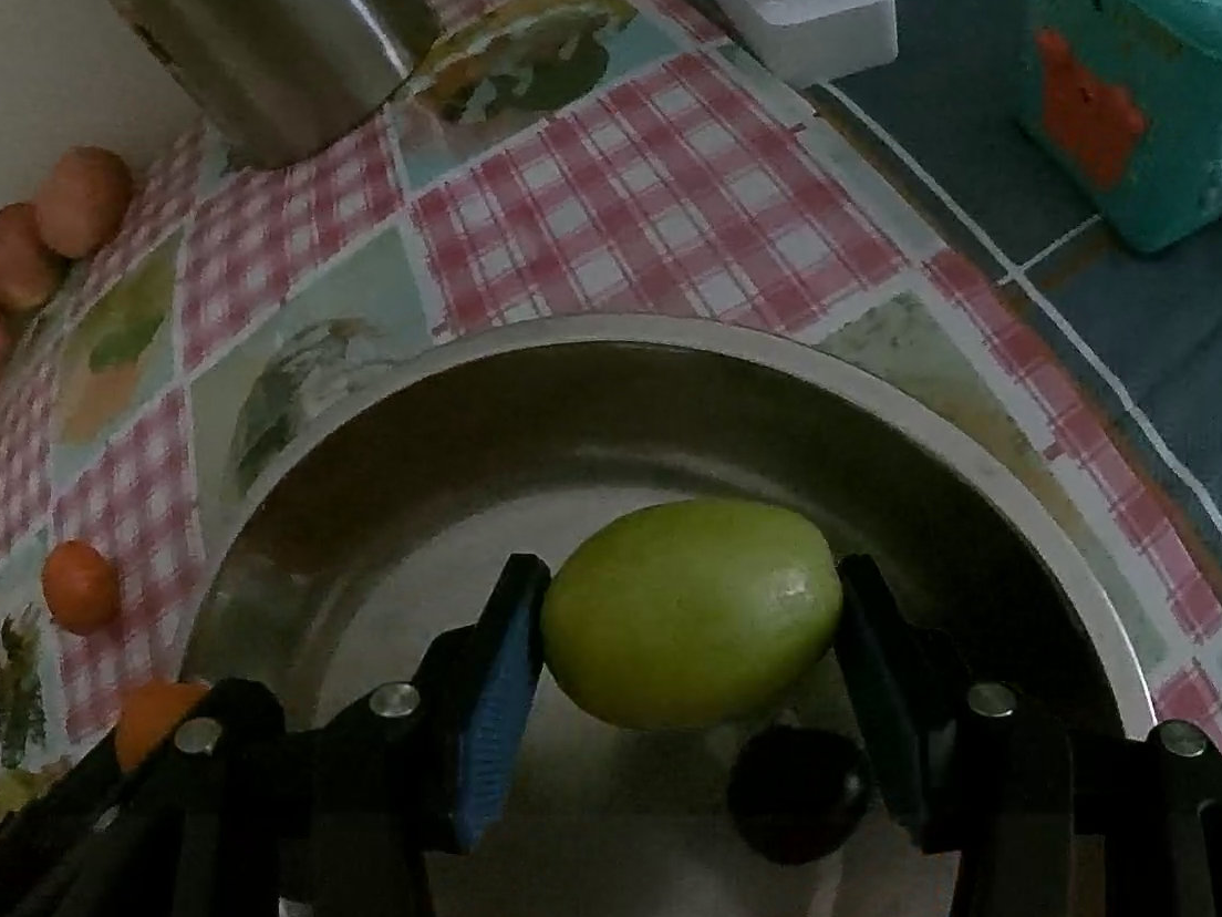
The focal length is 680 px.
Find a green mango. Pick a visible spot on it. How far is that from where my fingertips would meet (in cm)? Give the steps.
Where the fingertips would meet: at (690, 583), depth ≈ 12.9 cm
Green mango: at (684, 612), depth ≈ 9.6 cm
Forward = object depth − fingertip depth = 9.6 − 12.9 = -3.3 cm
Right of the fingertips ≈ -0.1 cm
Down from the fingertips ≈ -0.5 cm
Distance = √(forward² + right² + down²) = √((-3.3)² + (-0.1)² + (-0.5)²) = 3.3 cm
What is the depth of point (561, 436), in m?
0.16
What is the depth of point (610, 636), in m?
0.10
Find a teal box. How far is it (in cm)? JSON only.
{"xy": [1188, 42], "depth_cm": 9.9}
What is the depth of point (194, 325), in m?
0.24
